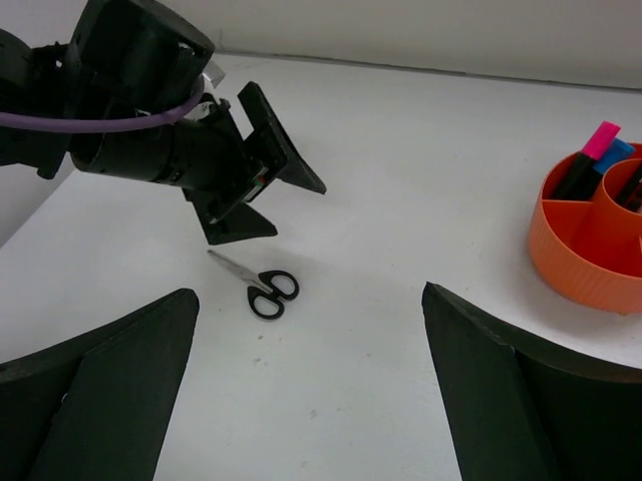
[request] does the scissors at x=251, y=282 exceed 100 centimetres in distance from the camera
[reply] no
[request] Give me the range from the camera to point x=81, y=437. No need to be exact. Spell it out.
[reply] eight centimetres
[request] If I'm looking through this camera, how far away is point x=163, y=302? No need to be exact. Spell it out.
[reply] twelve centimetres
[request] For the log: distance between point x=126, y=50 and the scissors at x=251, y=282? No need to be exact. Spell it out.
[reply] thirty-two centimetres
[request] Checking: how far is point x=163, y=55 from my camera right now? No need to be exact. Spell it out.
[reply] twenty-three centimetres
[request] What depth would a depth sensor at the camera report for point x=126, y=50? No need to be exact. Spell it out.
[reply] twenty-three centimetres
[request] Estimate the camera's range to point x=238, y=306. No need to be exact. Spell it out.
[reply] fifty centimetres
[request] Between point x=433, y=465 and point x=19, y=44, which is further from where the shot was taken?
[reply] point x=433, y=465
